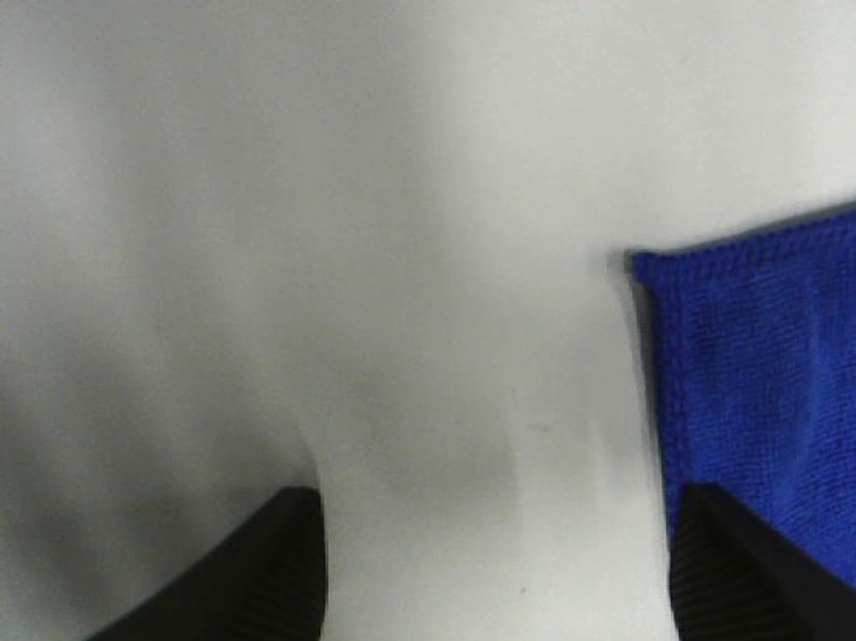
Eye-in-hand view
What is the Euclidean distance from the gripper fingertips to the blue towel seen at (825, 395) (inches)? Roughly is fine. about 3 in
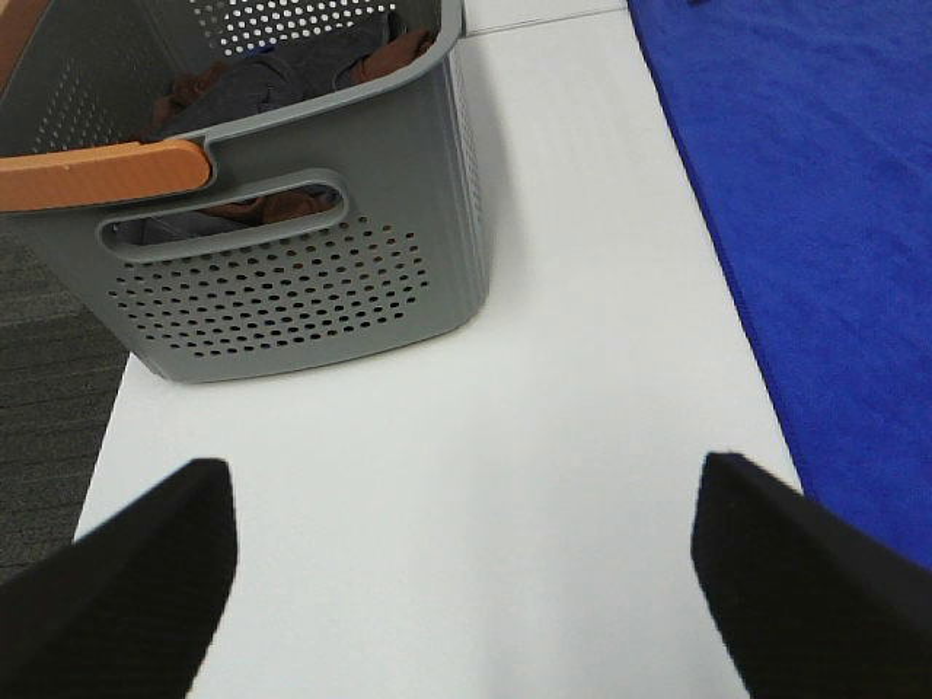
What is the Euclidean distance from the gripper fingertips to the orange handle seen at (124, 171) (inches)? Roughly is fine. about 10 in
